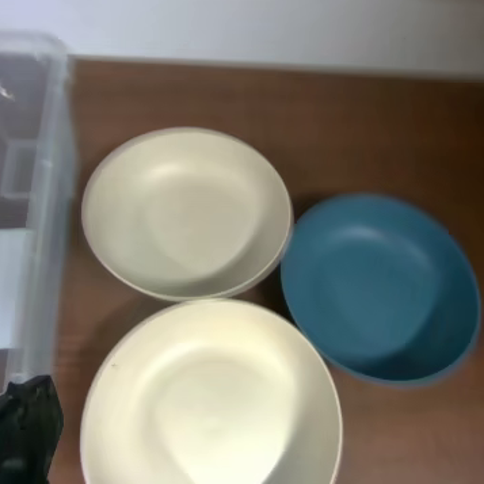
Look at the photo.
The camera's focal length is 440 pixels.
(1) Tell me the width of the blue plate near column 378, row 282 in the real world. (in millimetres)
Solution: 200mm, roughly.
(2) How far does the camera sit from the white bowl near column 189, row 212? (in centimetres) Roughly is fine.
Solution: About 49cm from the camera.
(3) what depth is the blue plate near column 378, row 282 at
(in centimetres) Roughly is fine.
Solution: About 47cm.
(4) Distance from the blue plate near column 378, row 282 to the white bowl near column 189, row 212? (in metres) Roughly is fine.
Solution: Close to 0.22m.
